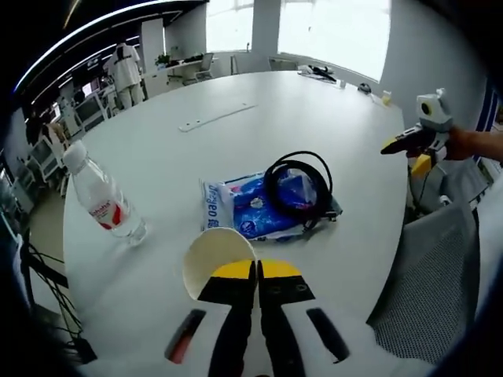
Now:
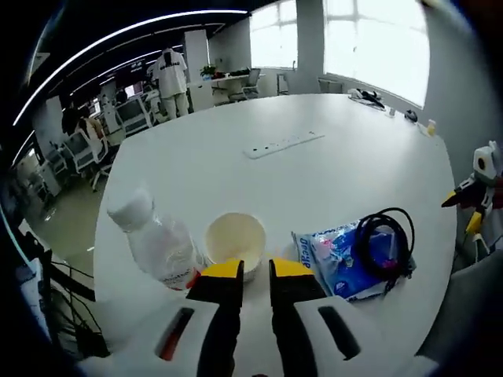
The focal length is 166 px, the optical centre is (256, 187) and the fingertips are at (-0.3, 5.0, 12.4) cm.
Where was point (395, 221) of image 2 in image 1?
[306, 164]
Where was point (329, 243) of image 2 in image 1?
[239, 187]
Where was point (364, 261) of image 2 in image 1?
[274, 203]
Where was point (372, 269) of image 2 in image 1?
[285, 210]
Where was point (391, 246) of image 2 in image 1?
[303, 187]
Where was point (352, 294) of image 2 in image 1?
[261, 235]
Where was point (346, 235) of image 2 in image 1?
[258, 180]
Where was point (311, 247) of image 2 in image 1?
[219, 192]
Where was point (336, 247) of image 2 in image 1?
[244, 190]
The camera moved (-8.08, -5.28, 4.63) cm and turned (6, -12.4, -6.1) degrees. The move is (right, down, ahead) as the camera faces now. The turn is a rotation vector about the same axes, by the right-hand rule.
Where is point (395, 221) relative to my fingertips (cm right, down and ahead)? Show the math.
In image 1: (306, 164)
Lens distortion: too large to triangulate
Depth ≈ 19.6 cm
Right of the camera ≈ 22.8 cm
Down from the camera ≈ 5.7 cm
From the fingertips = (right, down, depth) - fingertips = (22.8, 5.7, 19.6) - (-0.3, 5.0, 12.4) = (23.1, 0.7, 7.2) cm
Between the fingers? no
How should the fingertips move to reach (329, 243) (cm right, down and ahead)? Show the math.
In image 1: (239, 187)
Lens distortion: too large to triangulate
Depth ≈ 21.7 cm
Right of the camera ≈ 10.7 cm
Down from the camera ≈ 8.2 cm
From the fingertips = (right, down, depth) - fingertips = (10.7, 8.2, 21.7) - (-0.3, 5.0, 12.4) = (11.0, 3.2, 9.3) cm
Between the fingers? no
